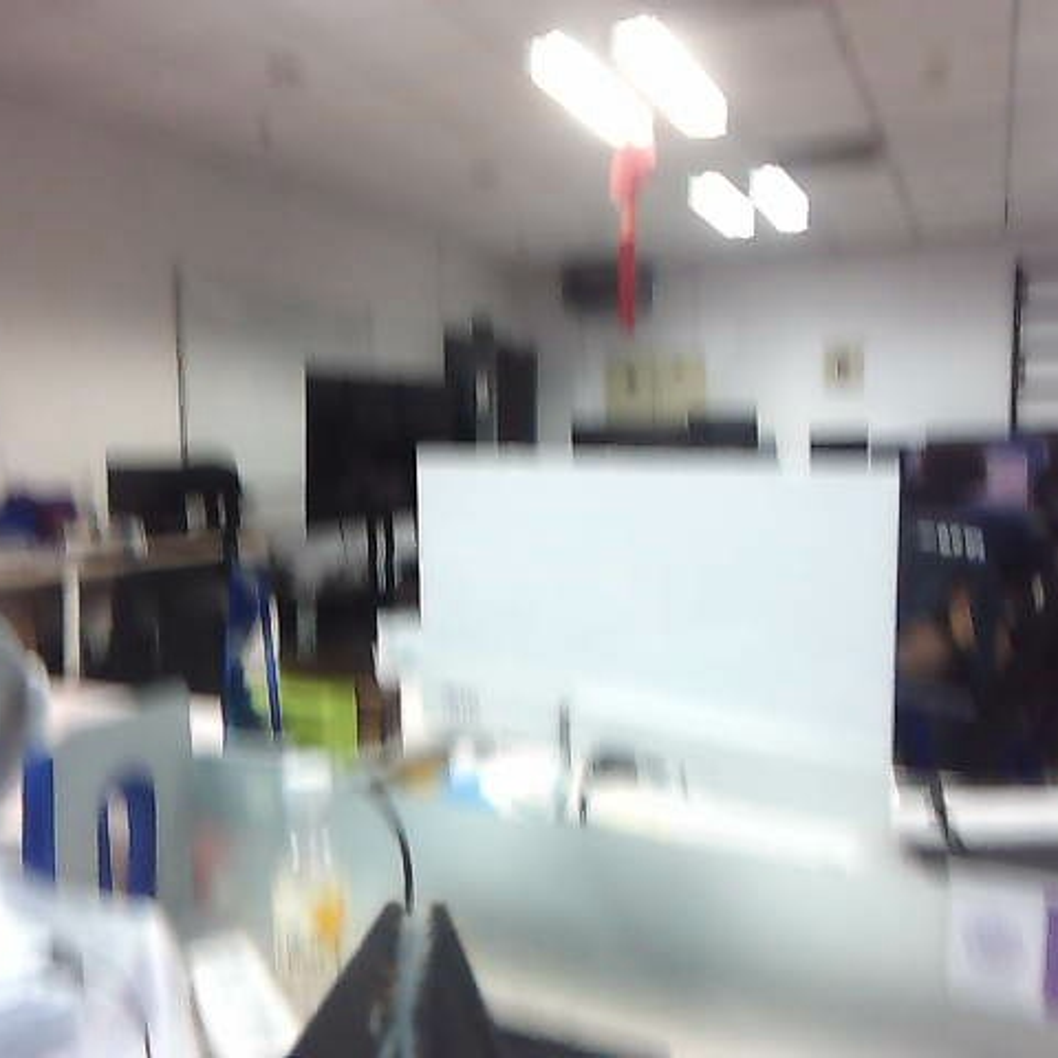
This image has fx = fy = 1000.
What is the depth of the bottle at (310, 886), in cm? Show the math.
Real size ≈ 5.9 cm
Edge pixels: (274, 886), (347, 886)
Apparent size = 347 - 274 = 73 px
Distance = focal length × real size / apparent size = 1000 × 5.9 / 73 = 80.8 cm
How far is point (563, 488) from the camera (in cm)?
100.8
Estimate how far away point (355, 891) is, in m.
0.904
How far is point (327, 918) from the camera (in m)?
0.817
